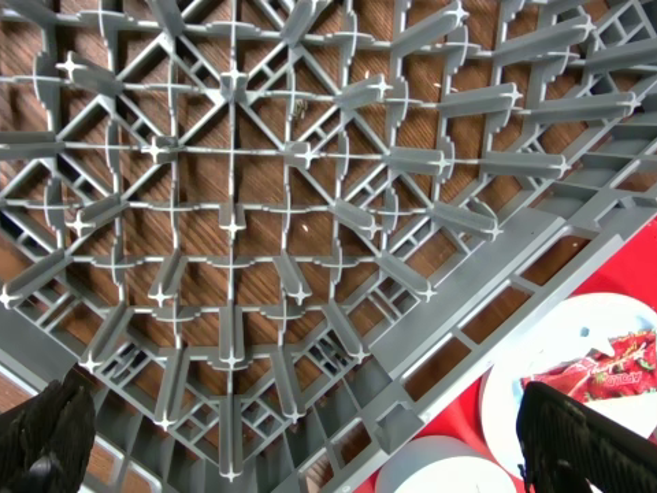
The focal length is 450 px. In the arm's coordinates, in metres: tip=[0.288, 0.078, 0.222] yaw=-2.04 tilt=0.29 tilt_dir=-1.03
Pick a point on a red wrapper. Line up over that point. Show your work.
Red wrapper: at (601, 377)
Going straight down, the gripper lands at: (253, 228)
Error right in the image: about 0.287 m
Error up in the image: about -0.126 m
Image right, in the arm's axes = (cos(yaw), sin(yaw)) = (cos(-2.04), sin(-2.04)) = (-0.452, -0.892)
Image up, in the arm's axes = (-sin(yaw), cos(yaw)) = (0.892, -0.452)
Move = error right * image right + error up * image up = 0.287 * (-0.452, -0.892) + (-0.126) * (0.892, -0.452) = (-0.242, -0.199) m
Goal = tip + move = (0.288, 0.078) + (-0.242, -0.199) = (0.046, -0.121) m
Distance to move = sqrt((-0.242)^2 + (-0.199)^2) = 0.313 m
Lined up to begin with (within 0.02 m)? 0.313 >= 0.02, so no
